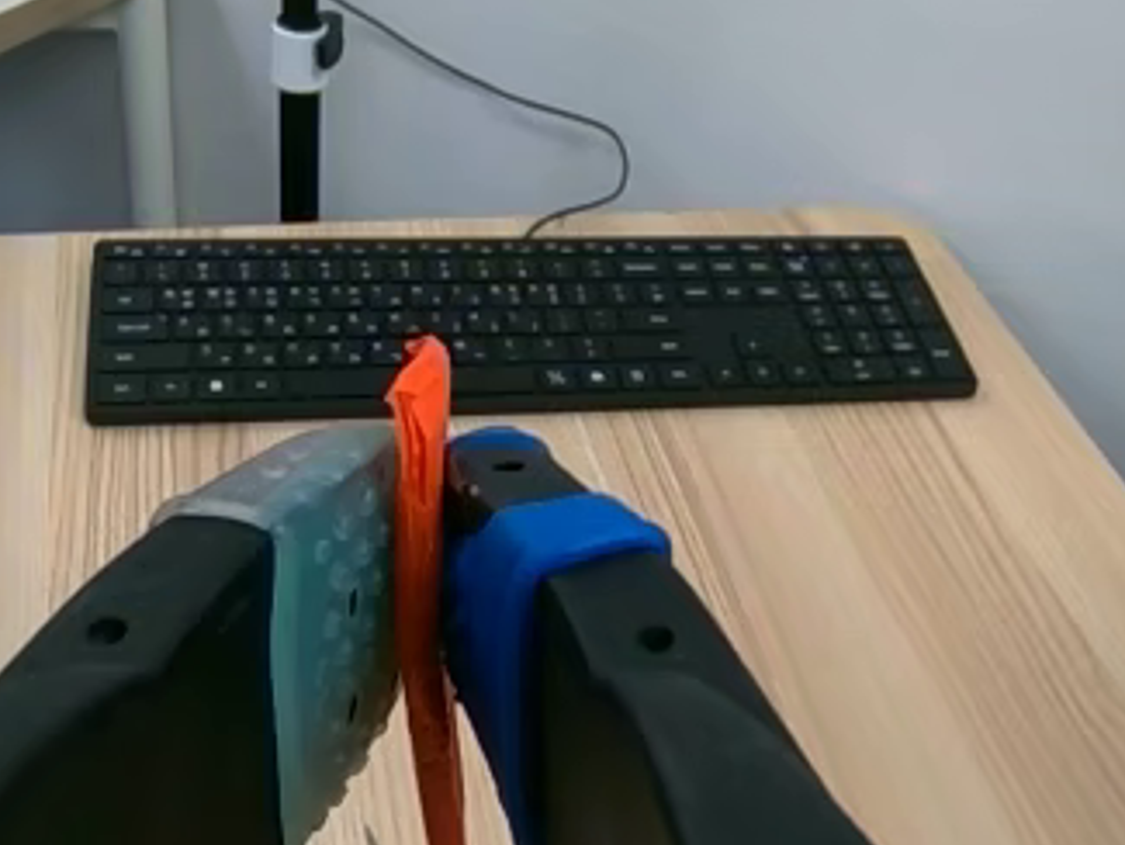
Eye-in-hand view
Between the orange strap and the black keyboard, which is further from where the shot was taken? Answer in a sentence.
Of the pair the black keyboard and the orange strap, the one farther out is the black keyboard.

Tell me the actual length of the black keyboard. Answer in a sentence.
Based on the photo, the length of the black keyboard is estimated at 16.2 in.

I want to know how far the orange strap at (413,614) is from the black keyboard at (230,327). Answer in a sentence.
The estimated distance from the black keyboard at (230,327) to the orange strap at (413,614) is 20.0 in.

